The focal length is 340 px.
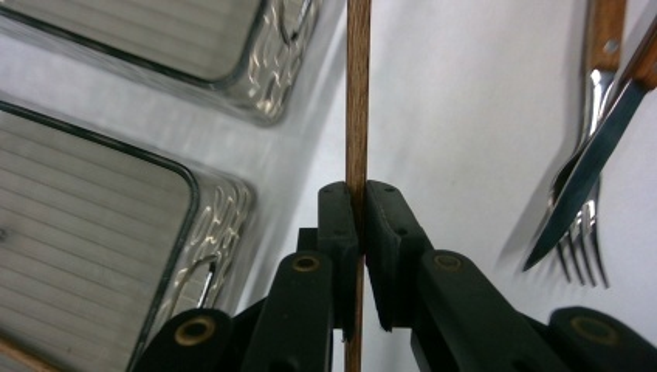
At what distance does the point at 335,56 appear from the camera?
182 mm

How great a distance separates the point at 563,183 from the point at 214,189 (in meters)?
0.168

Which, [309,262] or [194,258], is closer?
[309,262]

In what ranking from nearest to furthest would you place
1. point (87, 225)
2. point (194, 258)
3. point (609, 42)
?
point (194, 258), point (609, 42), point (87, 225)

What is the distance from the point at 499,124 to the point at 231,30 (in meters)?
0.154

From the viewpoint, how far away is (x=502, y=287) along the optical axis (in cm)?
17.5

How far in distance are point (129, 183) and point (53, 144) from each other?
0.164 ft

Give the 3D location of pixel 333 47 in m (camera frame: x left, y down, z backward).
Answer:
(-0.003, -0.076, -0.182)

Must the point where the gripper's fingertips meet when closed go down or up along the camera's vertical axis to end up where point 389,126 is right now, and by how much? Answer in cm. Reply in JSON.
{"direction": "up", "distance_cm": 4.0}

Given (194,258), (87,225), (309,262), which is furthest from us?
(87,225)

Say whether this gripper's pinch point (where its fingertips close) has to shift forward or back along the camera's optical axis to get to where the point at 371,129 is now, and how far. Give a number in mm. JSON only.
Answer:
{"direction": "forward", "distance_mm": 67}

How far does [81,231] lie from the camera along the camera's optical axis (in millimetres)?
186

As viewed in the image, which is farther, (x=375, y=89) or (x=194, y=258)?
(x=375, y=89)

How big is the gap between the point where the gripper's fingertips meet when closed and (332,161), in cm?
7.1

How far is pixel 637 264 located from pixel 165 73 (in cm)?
23.2

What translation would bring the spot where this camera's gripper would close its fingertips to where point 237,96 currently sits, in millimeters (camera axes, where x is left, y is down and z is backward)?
(42, -40, -8)

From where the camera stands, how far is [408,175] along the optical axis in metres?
0.179

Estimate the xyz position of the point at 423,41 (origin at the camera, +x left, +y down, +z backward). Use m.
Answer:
(-0.051, -0.078, -0.180)

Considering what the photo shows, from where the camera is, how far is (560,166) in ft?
0.571

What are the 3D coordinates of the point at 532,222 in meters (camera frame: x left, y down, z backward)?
(-0.106, 0.019, -0.174)

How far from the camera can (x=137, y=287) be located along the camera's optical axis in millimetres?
184

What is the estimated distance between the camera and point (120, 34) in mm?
188

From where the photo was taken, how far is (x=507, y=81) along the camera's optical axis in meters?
0.177

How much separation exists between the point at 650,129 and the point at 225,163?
0.729ft

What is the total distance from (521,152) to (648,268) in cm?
8.6

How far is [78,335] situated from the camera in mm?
185

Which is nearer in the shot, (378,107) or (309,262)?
(309,262)
